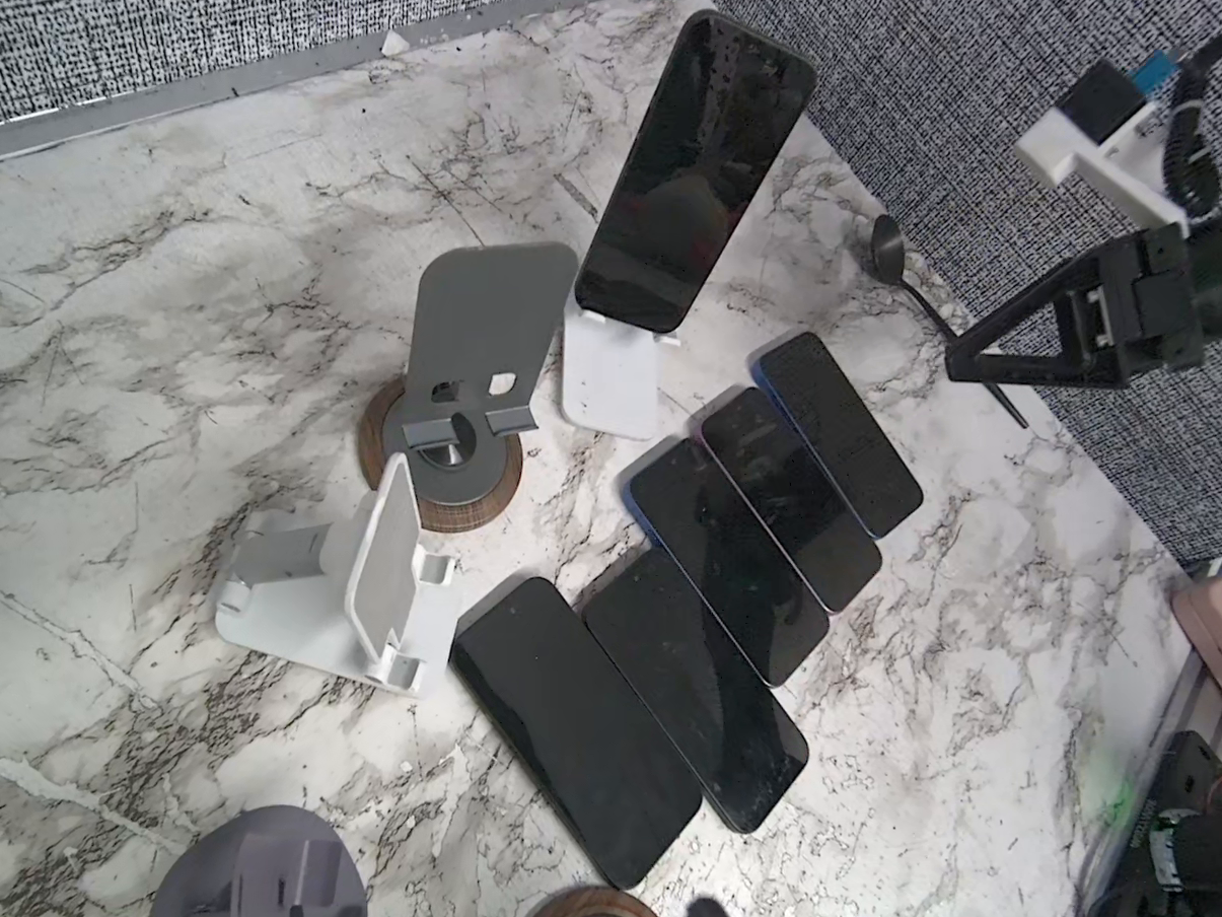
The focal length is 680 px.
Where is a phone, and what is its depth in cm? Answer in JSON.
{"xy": [736, 86], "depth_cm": 32.3}
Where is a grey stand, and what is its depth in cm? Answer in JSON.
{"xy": [493, 293], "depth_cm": 27.4}
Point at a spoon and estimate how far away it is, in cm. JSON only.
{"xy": [885, 238], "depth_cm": 57.1}
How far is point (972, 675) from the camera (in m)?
0.465
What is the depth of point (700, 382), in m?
0.475
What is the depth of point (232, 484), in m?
0.347
